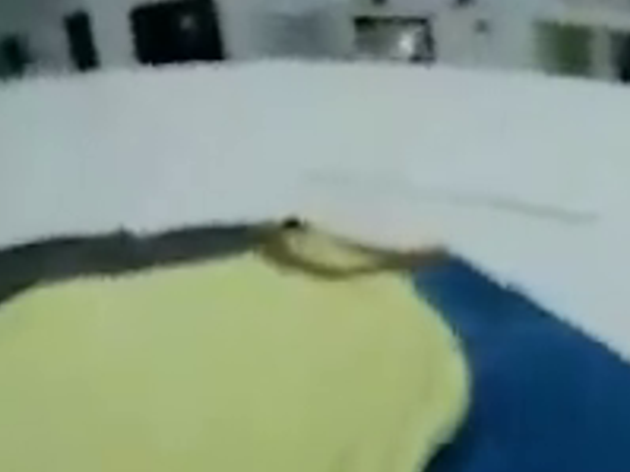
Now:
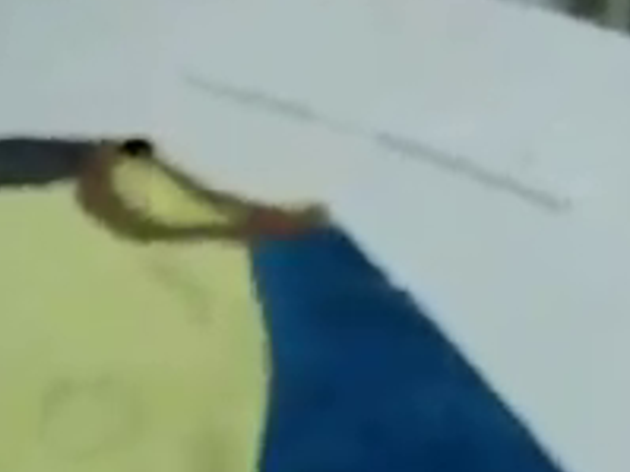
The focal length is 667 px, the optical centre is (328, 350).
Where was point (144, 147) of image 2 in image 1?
[298, 223]
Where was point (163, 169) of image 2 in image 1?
[321, 235]
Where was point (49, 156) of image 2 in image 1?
[219, 237]
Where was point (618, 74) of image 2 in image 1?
[625, 118]
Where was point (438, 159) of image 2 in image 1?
[503, 206]
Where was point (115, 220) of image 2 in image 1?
[303, 270]
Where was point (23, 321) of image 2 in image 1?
[271, 335]
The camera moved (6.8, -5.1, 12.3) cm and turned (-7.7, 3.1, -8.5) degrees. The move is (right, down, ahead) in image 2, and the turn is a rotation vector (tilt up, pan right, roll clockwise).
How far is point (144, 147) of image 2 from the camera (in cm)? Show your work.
Match in image 1: (298, 223)
Lens distortion: too large to triangulate
Depth ≈ 34.5 cm
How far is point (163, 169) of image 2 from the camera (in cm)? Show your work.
Match in image 1: (321, 235)
Lens distortion: too large to triangulate
Depth ≈ 32.5 cm
